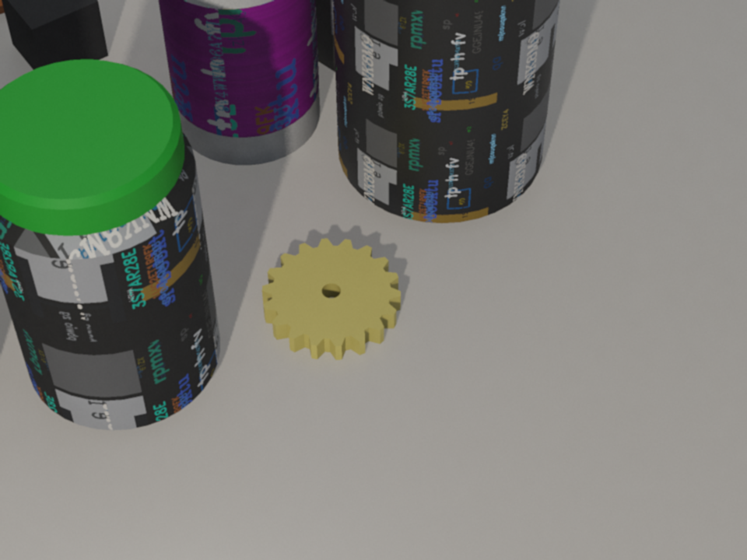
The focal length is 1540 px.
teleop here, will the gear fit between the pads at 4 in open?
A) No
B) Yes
B
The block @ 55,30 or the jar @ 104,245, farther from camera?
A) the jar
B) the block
B
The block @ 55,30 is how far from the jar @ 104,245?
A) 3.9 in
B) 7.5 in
B
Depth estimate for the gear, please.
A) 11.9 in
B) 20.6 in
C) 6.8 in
B
